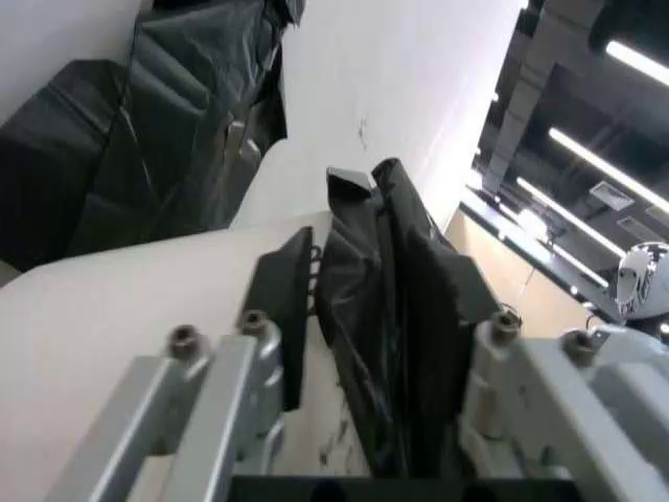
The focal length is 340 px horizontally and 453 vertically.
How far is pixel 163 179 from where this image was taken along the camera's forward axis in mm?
365

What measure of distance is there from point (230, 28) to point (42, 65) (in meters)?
0.173

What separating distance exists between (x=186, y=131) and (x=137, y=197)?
7.3 cm

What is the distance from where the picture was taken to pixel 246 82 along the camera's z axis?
16.67 inches

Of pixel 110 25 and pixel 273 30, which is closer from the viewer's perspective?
pixel 110 25

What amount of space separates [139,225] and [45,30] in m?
0.145

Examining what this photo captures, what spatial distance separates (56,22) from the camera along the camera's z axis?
0.929 feet

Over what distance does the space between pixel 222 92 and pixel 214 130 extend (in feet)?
0.111

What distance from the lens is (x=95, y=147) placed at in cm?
31.4

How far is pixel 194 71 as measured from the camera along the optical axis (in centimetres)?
35.1

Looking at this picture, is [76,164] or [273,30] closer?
[76,164]

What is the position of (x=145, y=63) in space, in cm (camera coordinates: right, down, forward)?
(-17.3, -13.2, 30.8)

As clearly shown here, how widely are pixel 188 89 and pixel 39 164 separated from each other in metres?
0.140

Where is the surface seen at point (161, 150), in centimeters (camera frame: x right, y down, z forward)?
(-17.8, -8.1, 34.8)

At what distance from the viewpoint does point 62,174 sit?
298mm

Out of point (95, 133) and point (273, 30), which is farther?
point (273, 30)

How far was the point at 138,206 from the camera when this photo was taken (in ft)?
1.142

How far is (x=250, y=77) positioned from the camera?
0.431 meters

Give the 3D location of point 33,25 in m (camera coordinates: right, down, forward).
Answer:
(-0.243, -0.139, 0.271)

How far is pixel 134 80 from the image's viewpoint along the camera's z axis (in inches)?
11.87

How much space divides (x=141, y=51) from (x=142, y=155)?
7.2 cm
